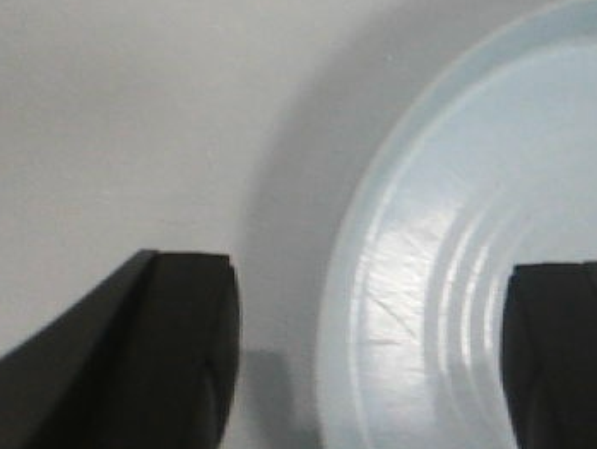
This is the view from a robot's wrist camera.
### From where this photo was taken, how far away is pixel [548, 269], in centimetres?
10.9

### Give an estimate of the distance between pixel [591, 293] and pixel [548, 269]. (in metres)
0.008

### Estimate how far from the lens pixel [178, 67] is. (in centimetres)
20.4

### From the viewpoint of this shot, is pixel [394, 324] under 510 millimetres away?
yep

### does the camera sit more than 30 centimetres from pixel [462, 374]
nope

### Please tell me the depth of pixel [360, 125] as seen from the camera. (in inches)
8.6

